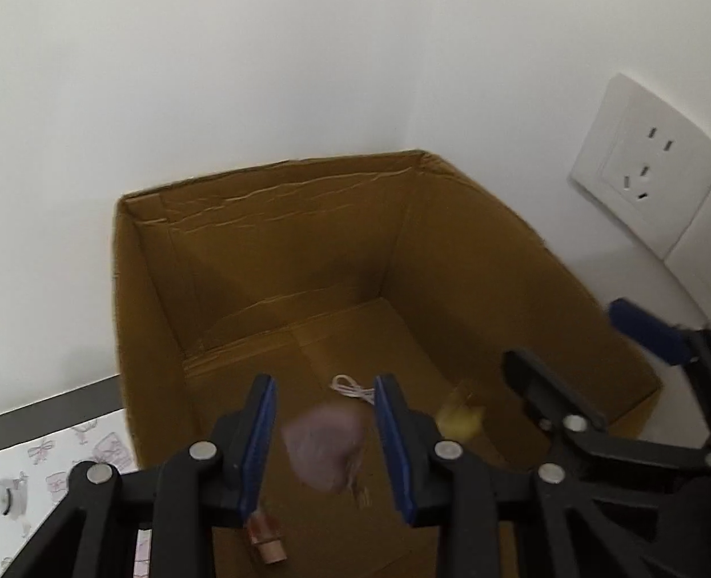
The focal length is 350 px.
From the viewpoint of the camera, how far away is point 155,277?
25.9 cm

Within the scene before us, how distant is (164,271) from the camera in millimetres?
261

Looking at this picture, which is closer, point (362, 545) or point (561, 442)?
point (561, 442)

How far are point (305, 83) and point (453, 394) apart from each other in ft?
1.108

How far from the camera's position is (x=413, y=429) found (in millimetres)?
87

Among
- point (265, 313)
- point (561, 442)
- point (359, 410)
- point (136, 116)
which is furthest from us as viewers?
point (265, 313)

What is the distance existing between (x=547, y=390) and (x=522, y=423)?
214 millimetres

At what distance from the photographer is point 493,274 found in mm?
286

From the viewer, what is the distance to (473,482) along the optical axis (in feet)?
0.214

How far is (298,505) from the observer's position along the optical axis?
0.268 m

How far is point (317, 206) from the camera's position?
30.3 cm

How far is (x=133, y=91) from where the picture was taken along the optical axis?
6.40 inches

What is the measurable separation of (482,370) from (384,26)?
323mm

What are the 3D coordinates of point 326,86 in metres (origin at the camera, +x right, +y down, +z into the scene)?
(-0.020, -0.159, 0.242)

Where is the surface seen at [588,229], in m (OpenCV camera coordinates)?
(0.165, -0.042, 0.205)

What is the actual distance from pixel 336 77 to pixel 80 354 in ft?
1.180

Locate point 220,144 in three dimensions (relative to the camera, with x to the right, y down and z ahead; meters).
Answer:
(-0.097, -0.108, 0.229)

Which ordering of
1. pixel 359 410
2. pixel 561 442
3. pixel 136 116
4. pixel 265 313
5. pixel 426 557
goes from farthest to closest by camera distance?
pixel 265 313
pixel 359 410
pixel 426 557
pixel 136 116
pixel 561 442

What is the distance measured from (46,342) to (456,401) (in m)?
0.436

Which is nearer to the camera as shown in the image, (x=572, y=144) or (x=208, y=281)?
(x=572, y=144)

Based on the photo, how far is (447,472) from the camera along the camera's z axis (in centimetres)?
7.0

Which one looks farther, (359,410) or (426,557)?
(359,410)

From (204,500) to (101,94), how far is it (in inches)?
8.93
